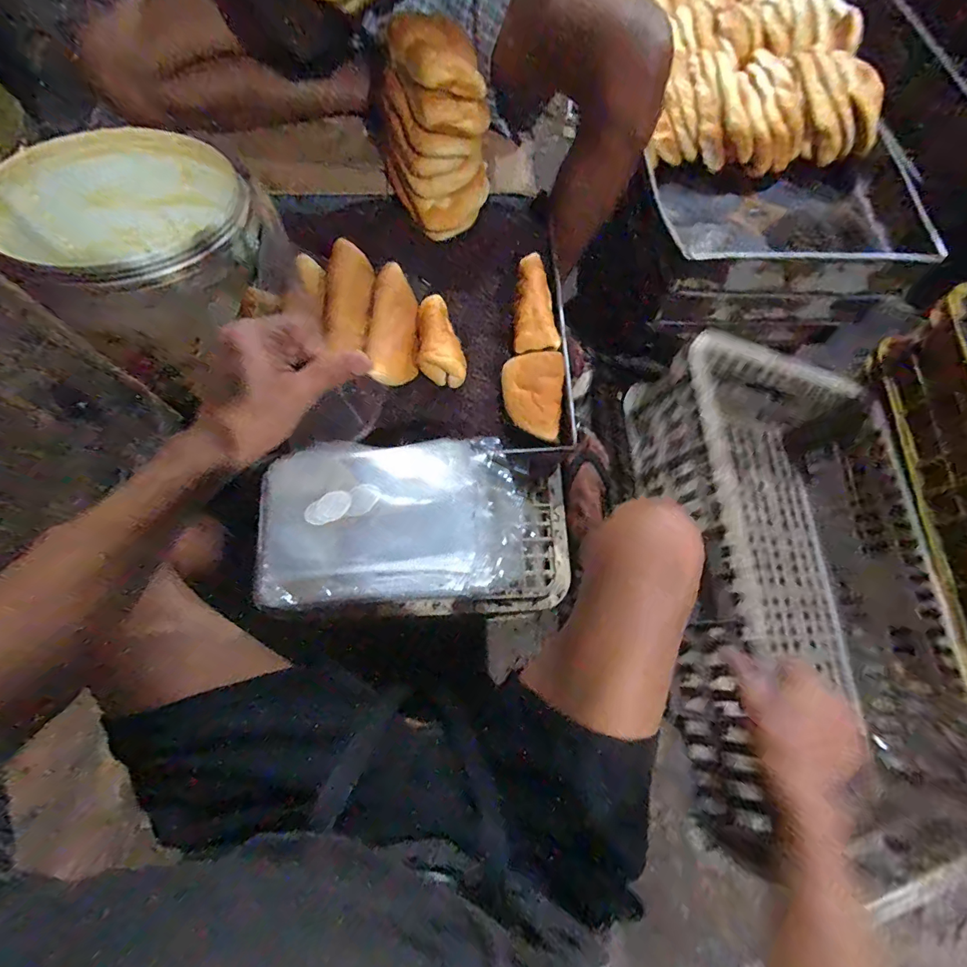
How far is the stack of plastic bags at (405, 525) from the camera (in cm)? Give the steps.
Endpoints: (258, 530), (525, 518)
Actual span ≈ 32.5 cm
Span in the image = √((525 - 258)² + (530 - 518)²) = 267 px
Focal length ≈ 450 px
Depth = focal length × actual span / span in the image = 450 × 32.5 / 267 = 54.8 cm
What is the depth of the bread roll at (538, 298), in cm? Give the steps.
Endpoints: (526, 256), (538, 352)
Actual span ≈ 13.0 cm
Span in the image = √((538 - 526)² + (352 - 256)²) = 97 px
Depth = focal length × actual span / span in the image = 450 × 13.0 / 97 = 60.3 cm
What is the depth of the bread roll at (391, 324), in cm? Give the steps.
Endpoints: (391, 262), (391, 386)
Actual span ≈ 16.1 cm
Span in the image = 386 - 262 = 124 px
Depth = focal length × actual span / span in the image = 450 × 16.1 / 124 = 58.4 cm
